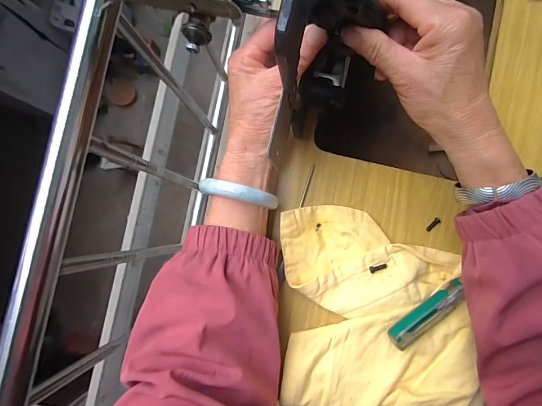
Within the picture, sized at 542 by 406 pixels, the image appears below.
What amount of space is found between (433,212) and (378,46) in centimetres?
18.6

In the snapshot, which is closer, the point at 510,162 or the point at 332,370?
the point at 510,162

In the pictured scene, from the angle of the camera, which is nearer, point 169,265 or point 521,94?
point 169,265

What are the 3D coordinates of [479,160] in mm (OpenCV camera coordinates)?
(154, -32, 225)

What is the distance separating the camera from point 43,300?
0.39 metres

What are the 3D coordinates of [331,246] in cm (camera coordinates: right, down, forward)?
(6.5, 4.5, 33.8)

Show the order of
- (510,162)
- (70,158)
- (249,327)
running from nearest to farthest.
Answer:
(510,162), (249,327), (70,158)

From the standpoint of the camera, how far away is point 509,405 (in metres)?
0.24

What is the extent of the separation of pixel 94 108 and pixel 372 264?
351mm

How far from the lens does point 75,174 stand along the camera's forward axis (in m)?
0.40

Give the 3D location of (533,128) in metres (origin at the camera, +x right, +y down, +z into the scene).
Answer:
(0.297, -0.085, 0.335)

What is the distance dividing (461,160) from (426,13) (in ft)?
0.35

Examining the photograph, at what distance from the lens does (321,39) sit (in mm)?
261

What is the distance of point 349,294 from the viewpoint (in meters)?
0.33

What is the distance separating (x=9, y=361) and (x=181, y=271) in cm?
24.2

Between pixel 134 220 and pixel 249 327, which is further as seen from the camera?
pixel 134 220

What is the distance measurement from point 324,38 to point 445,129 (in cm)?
12.0

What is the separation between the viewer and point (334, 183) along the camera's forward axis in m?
0.35

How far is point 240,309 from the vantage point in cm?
26.5

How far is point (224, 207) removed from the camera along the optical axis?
29.5 centimetres

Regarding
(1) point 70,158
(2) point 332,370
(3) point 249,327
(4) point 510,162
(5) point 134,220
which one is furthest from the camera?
(5) point 134,220

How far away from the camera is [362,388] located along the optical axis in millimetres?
315

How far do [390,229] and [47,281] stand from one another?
37.1 centimetres
